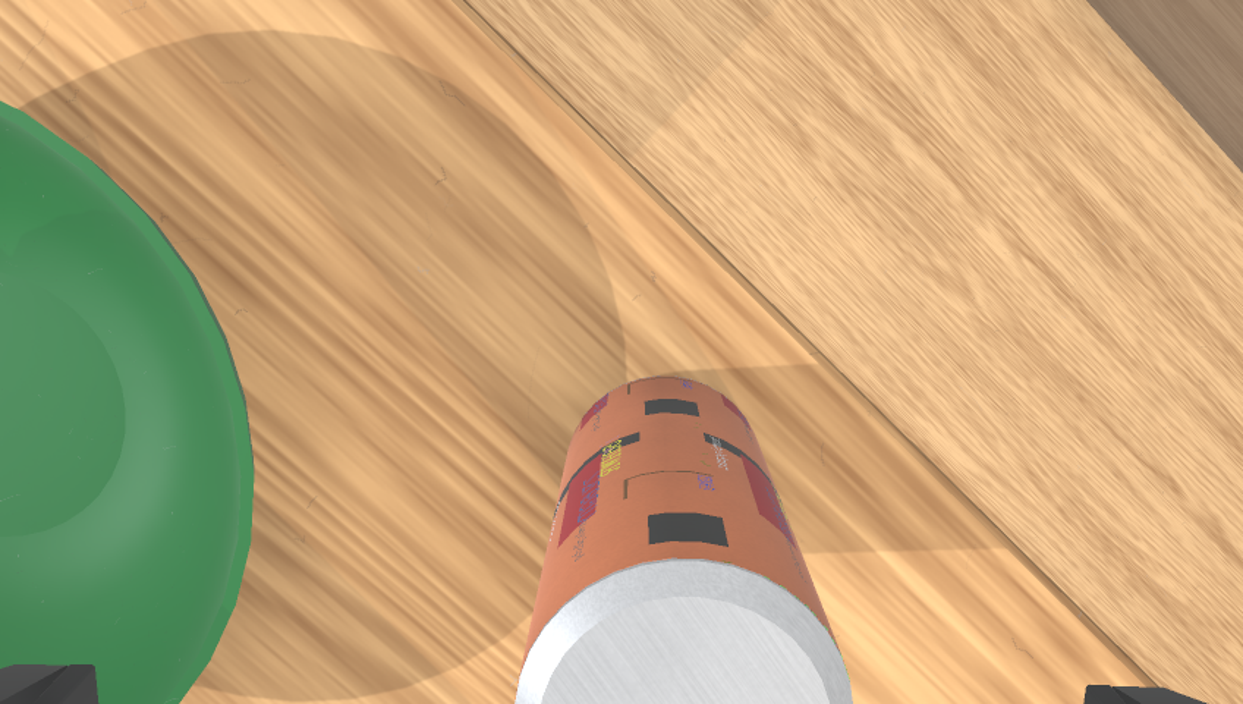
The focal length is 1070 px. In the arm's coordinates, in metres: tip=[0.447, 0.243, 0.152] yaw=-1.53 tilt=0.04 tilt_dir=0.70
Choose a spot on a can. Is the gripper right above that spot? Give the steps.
Can: pixel (675, 565)
Where the gripper would land: (621, 332)
Offset right in the picture ≈ 0.010 m
Offset up in the picture ≈ -0.010 m
Picture right, in the arm's axes = (cos(yaw), sin(yaw)) = (cos(-1.53), sin(-1.53)) = (0.041, -0.999)
Picture up, in the arm's axes = (-sin(yaw), cos(yaw)) = (0.999, 0.041)
Move = offset right * picture right + offset up * picture up = 0.010 * (0.041, -0.999) + (-0.010) * (0.999, 0.041) = (-0.010, -0.010) m
Goal = tip + move = (0.447, 0.243) + (-0.010, -0.010) = (0.437, 0.233) m
Length of the move = sqrt((-0.010)^2 + (-0.010)^2) = 0.014 m
Lined up (within 0.02 m)? 0.014 < 0.02, so yes
